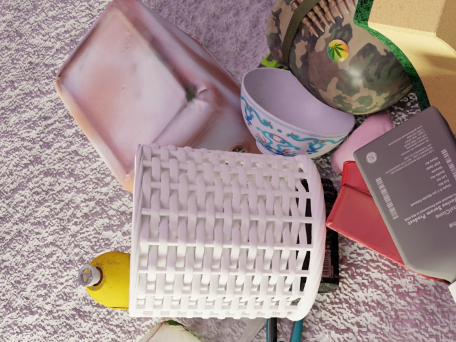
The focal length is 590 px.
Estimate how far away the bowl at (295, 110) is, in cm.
73.2
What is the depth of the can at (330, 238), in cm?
72.4
